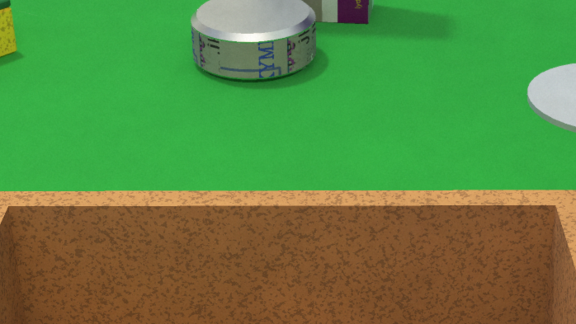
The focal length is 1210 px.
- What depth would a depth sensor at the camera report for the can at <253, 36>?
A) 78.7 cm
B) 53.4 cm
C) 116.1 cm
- A)
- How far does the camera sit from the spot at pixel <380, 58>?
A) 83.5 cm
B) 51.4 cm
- A)
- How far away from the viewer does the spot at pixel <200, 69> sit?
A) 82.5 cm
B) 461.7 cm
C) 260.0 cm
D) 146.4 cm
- A)
